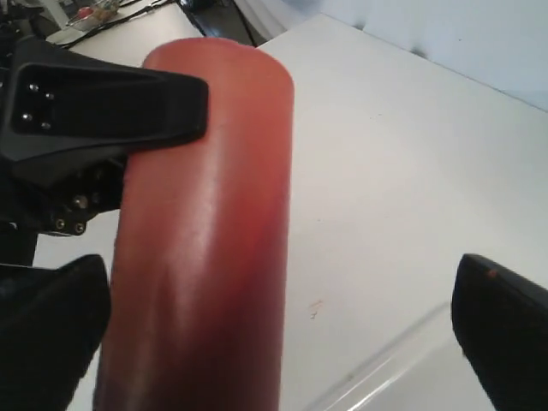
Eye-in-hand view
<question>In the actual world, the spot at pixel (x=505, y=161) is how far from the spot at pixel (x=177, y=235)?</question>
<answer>Roughly 420 mm</answer>
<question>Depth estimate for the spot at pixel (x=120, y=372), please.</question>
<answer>Roughly 123 mm</answer>
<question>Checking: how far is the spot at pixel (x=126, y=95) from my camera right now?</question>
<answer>Roughly 144 mm</answer>
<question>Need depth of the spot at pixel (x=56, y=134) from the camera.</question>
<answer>Roughly 145 mm</answer>
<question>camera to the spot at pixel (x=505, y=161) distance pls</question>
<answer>Roughly 446 mm</answer>
